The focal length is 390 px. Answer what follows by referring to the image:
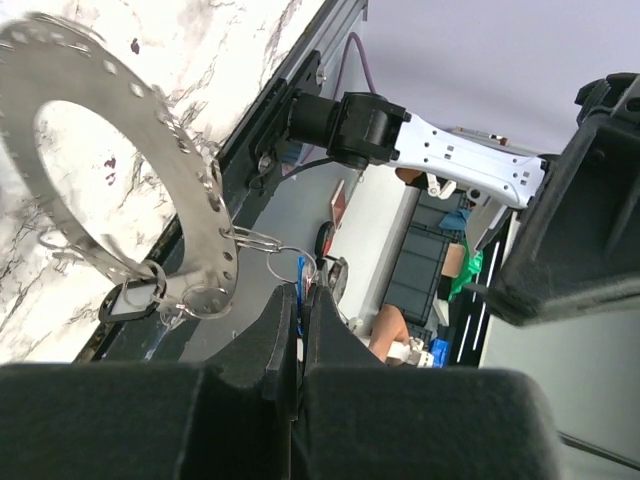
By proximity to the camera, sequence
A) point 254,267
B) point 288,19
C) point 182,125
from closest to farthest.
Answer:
point 182,125
point 288,19
point 254,267

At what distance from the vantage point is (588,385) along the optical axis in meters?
2.634

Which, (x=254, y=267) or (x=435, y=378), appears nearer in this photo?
(x=435, y=378)

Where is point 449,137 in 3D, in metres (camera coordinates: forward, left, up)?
(0.471, -0.152, 0.129)

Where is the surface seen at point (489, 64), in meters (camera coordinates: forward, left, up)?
(0.684, -0.293, 0.318)

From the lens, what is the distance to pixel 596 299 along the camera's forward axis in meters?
0.121

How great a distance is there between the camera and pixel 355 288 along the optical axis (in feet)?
8.526

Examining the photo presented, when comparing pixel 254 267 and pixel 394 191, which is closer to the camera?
pixel 254 267

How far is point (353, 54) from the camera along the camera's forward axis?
0.701 m

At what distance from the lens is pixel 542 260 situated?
12.3 cm

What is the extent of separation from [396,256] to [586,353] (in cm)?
151.1

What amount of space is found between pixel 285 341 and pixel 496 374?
6.2 cm

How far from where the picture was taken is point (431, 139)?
0.469m

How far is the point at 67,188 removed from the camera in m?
0.244

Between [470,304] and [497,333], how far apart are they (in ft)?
0.916

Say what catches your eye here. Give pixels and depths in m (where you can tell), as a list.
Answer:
- keyring (260, 241)
- keys (303, 272): 0.135 m
- dark-headed key (134, 297)

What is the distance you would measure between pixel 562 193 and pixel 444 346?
7.997 feet

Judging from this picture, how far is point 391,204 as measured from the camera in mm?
2804
